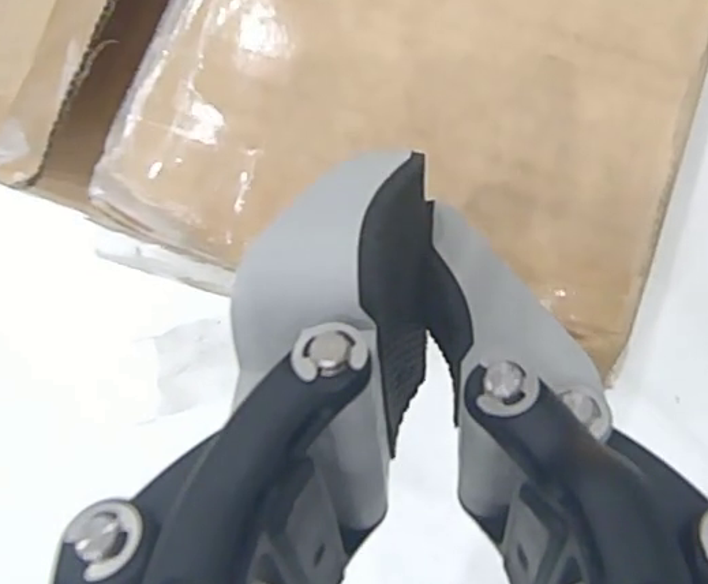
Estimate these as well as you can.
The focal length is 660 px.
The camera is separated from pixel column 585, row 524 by 73 millimetres.
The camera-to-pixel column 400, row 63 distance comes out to 149 millimetres.
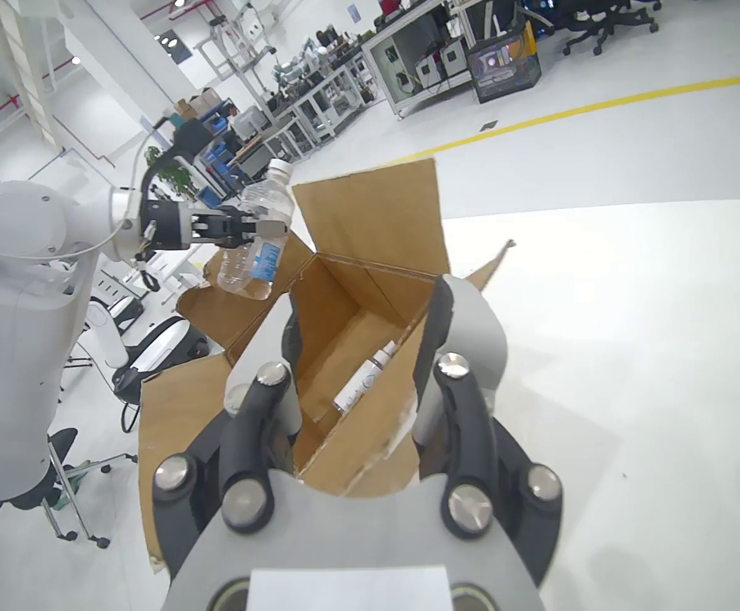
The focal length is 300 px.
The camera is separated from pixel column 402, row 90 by 3413 millimetres.
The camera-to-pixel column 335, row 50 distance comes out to 4613 millimetres.
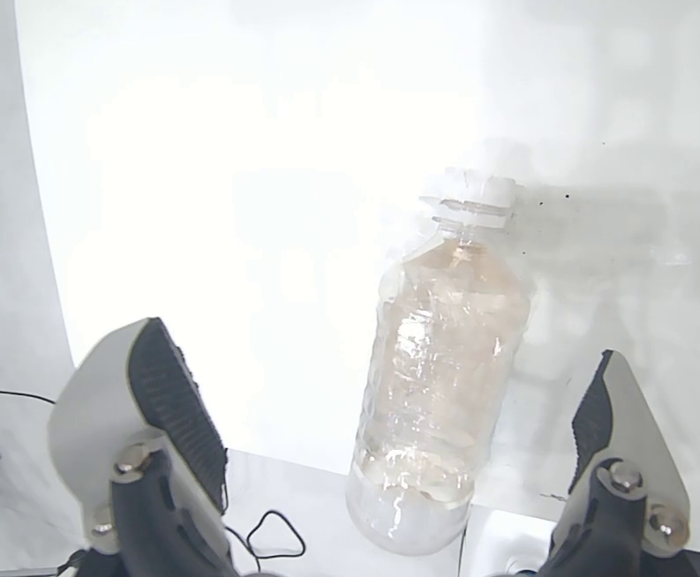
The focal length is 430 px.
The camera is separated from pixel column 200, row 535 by 80 millimetres.
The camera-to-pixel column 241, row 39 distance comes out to 224 millimetres.
